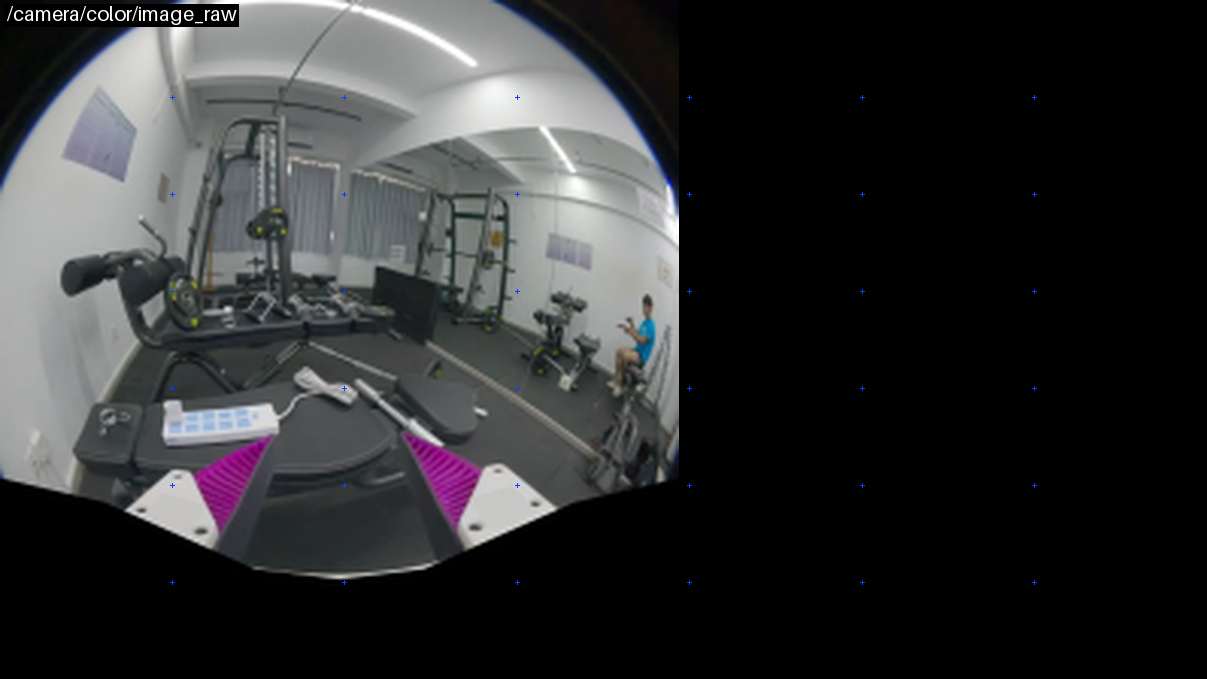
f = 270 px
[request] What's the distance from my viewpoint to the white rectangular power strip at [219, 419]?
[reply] 0.6 m
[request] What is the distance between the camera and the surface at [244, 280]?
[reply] 2.9 m
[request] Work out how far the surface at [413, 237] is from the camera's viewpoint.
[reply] 5.6 m
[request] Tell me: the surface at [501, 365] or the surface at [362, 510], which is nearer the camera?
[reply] The surface at [362, 510]
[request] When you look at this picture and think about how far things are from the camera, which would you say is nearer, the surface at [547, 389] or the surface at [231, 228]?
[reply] The surface at [547, 389]
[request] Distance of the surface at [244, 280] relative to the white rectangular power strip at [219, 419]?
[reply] 2.6 m
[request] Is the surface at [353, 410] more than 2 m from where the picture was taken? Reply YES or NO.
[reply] NO
